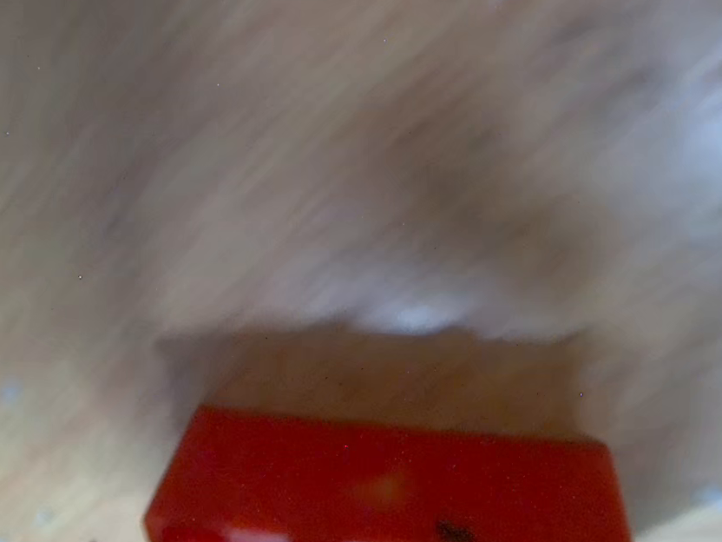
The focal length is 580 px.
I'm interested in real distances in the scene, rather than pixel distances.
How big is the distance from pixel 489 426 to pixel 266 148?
0.161 ft

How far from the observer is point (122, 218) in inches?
3.02

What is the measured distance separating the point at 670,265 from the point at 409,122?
0.035 m

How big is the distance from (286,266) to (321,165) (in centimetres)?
1.5

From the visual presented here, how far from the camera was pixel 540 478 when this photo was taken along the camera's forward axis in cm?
8.1

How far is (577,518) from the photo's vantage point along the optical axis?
76 mm

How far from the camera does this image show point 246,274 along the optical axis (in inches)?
3.09

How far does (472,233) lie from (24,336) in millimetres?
69

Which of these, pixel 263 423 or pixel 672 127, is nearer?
pixel 672 127

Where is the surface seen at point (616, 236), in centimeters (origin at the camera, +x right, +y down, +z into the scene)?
(3.0, -0.4, 6.8)

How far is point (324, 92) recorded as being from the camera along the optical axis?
6.4 cm

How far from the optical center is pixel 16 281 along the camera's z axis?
8.5 cm

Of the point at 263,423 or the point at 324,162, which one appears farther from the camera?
the point at 263,423

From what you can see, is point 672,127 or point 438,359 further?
point 438,359

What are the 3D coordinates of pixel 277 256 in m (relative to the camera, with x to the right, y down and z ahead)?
(-0.011, -0.002, 0.076)

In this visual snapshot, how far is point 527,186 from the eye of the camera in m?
0.067

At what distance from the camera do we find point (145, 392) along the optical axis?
0.305 ft

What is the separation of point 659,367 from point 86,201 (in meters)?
0.078

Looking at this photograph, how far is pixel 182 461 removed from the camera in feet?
0.277

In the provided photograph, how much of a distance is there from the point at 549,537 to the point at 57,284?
0.074 m

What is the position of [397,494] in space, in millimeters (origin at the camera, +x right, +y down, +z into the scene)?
(5, 28, 80)
